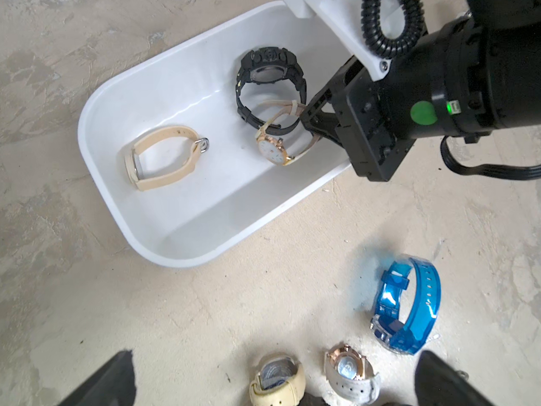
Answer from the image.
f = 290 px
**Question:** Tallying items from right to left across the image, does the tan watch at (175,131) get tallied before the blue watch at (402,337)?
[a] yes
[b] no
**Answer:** [b] no

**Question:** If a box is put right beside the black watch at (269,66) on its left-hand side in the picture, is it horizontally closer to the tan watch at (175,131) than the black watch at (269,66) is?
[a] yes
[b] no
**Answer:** [a] yes

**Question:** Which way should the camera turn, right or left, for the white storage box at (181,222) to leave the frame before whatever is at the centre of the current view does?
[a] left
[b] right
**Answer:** [b] right

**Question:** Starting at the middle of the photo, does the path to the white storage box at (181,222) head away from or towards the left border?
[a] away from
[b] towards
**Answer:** [b] towards

